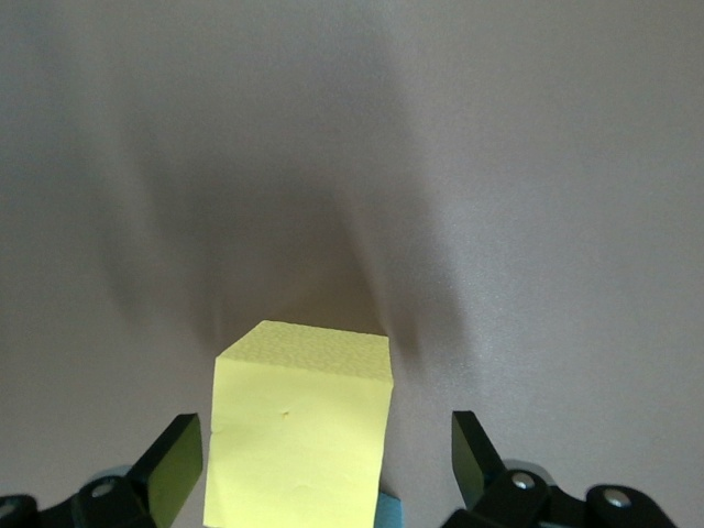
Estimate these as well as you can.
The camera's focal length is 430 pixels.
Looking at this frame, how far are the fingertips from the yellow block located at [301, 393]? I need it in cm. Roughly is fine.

~3 cm

